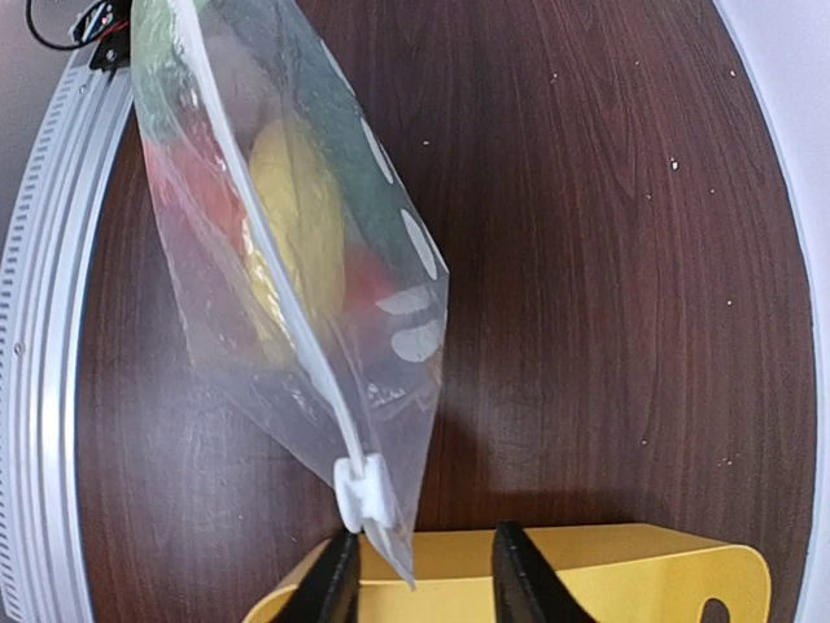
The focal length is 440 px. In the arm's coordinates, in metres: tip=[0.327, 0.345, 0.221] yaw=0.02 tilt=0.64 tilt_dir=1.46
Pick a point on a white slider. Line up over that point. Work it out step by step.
White slider: pixel (361, 493)
Where the gripper would land: (399, 454)
Offset right in the picture ~ -0.015 m
Offset up in the picture ~ 0.016 m, ignoring height (the point only appears below the landing spot because of the viewpoint)
Picture right, in the arm's axes = (cos(yaw), sin(yaw)) = (cos(0.02), sin(0.02)) = (1.000, 0.020)
Picture up, in the arm's axes = (-sin(yaw), cos(yaw)) = (-0.020, 1.000)
Move = offset right * picture right + offset up * picture up = -0.015 * (1.000, 0.020) + 0.016 * (-0.020, 1.000) = (-0.015, 0.016) m
Target = tip + move = (0.327, 0.345) + (-0.015, 0.016) = (0.312, 0.361) m
Distance to move = sqrt((-0.015)**2 + 0.016**2) = 0.022 m
Lined up before moving (within 0.02 m)? 0.022 >= 0.02, so no
